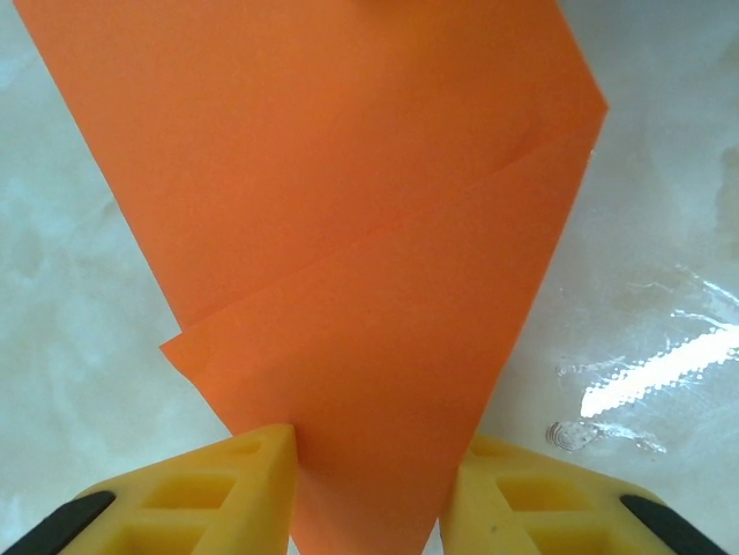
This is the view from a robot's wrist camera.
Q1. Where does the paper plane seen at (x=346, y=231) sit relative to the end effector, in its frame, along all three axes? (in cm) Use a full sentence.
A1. The end effector reaches the paper plane seen at (x=346, y=231) with its fingertips after moving 0.4 cm to the left, 4.0 cm up and 2.1 cm forward.

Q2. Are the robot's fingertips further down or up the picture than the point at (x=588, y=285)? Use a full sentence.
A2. The robot's fingertips are further down in the picture.

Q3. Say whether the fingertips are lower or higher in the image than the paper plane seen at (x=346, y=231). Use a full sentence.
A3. The fingertips are lower in the image.

